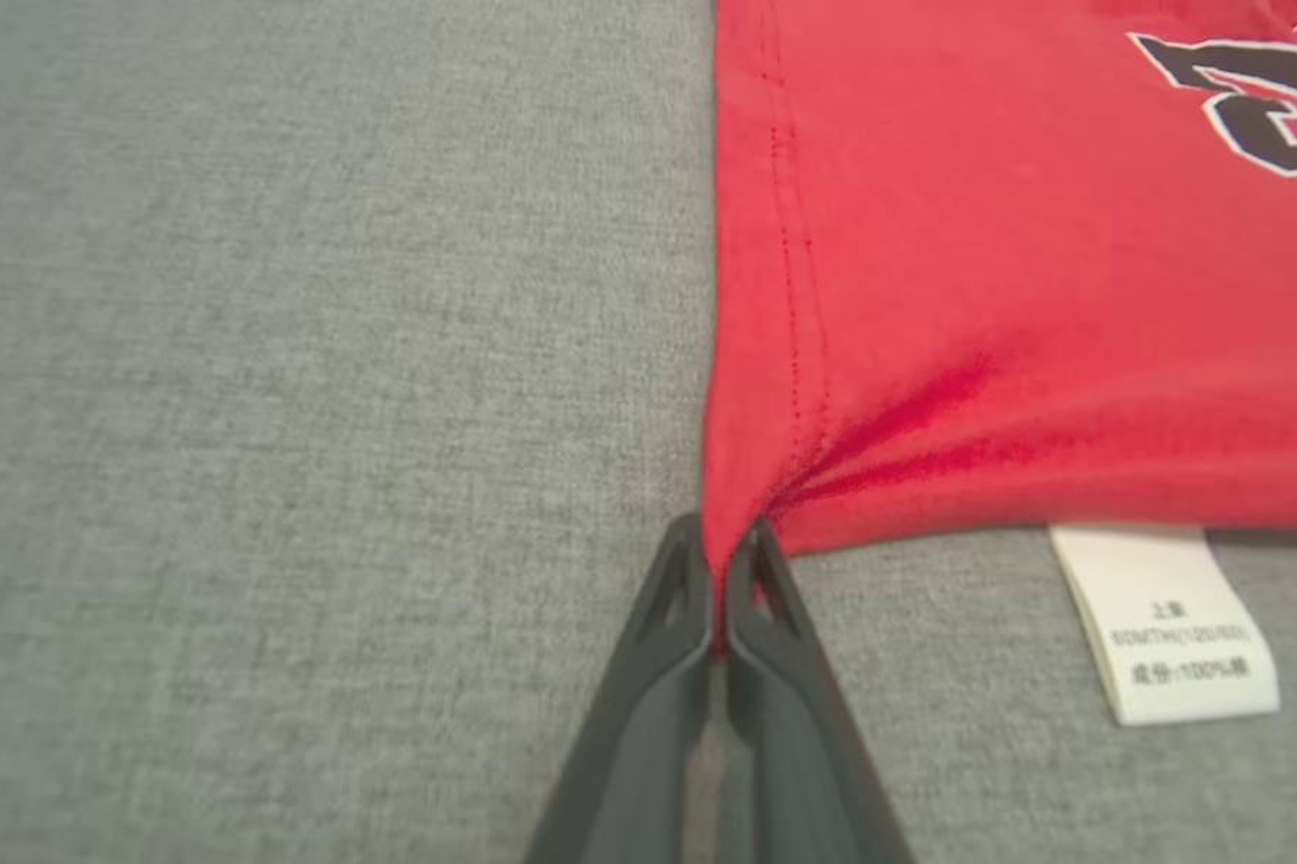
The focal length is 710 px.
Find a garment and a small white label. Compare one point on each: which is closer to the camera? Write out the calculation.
Garment: pixel (1166, 257), depth ≈ 15.0 cm
Small white label: pixel (1173, 631), depth ≈ 10.1 cm
Comparison: 10.1 < 15.0
Closer to the camera: small white label
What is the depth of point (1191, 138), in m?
0.181
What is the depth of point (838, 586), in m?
0.100
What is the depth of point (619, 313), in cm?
12.2
